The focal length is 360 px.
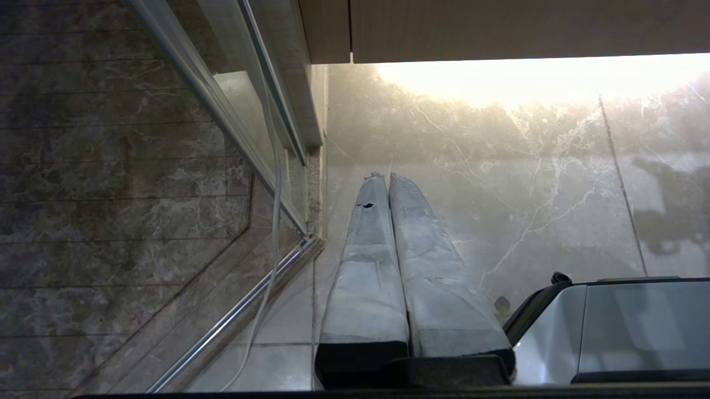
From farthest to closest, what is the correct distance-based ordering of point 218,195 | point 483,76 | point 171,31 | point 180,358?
point 483,76, point 218,195, point 180,358, point 171,31

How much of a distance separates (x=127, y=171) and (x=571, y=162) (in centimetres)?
84.3

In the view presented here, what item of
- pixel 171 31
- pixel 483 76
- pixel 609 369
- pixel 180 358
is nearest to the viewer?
pixel 171 31

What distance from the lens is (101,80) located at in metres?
0.731

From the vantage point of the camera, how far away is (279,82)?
0.436m

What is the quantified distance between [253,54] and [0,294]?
0.632m

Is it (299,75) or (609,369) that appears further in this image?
(299,75)

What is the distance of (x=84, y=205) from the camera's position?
2.120 feet

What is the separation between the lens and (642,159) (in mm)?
681

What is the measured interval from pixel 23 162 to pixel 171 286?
40.5 cm

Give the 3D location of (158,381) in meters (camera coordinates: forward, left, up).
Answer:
(0.543, 0.301, -0.269)

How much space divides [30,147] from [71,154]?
88 millimetres

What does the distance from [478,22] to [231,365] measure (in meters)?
0.623

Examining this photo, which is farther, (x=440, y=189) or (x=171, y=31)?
(x=440, y=189)

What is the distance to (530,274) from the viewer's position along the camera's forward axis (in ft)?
2.041

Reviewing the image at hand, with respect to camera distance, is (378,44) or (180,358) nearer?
(378,44)

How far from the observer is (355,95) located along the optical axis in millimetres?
733

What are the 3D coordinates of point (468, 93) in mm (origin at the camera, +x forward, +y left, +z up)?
(730, -233, 231)

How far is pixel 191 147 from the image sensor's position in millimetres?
683

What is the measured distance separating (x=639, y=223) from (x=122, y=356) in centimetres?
91.4

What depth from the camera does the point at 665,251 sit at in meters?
0.630

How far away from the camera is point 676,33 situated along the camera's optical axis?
480 millimetres

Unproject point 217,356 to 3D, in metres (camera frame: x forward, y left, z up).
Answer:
(0.573, 0.222, -0.242)
